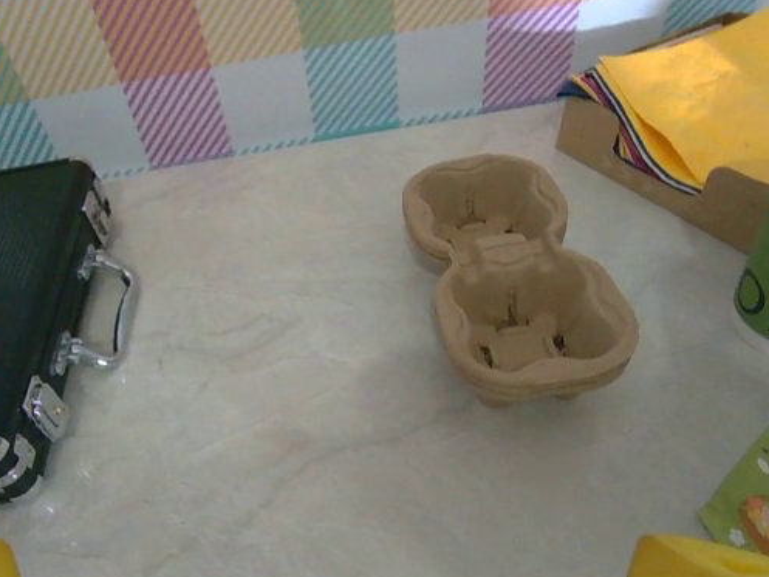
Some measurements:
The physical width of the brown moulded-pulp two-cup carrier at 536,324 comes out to 0.098 m.
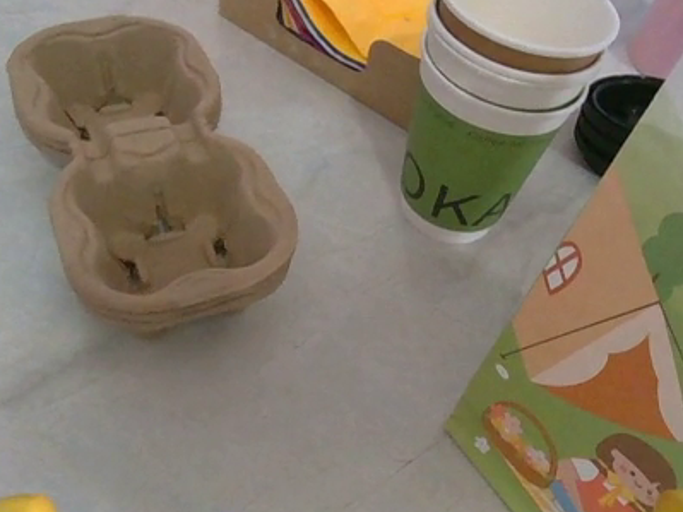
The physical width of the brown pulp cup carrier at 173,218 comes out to 0.094 m.
